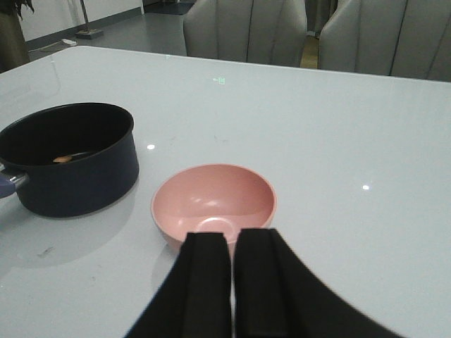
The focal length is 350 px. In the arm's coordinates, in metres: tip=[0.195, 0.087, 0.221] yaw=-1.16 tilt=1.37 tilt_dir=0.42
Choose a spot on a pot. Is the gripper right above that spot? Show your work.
Pot: at (85, 158)
Where the gripper would land: (231, 256)
Offset right in the picture ≈ -0.167 m
Offset up in the picture ≈ 0.254 m
Picture right, in the arm's axes = (cos(yaw), sin(yaw)) = (cos(-1.16), sin(-1.16)) = (0.399, -0.917)
Picture up, in the arm's axes = (-sin(yaw), cos(yaw)) = (0.917, 0.399)
Move = offset right · picture right + offset up · picture up = -0.167 · (0.399, -0.917) + 0.254 · (0.917, 0.399) = (0.166, 0.254) m
Target = tip + move = (0.195, 0.087) + (0.166, 0.254) = (0.361, 0.341) m
Distance to move = √(0.166² + 0.254²) = 0.303 m
Lined up (within 0.02 m)? 0.303 ≥ 0.02, so no
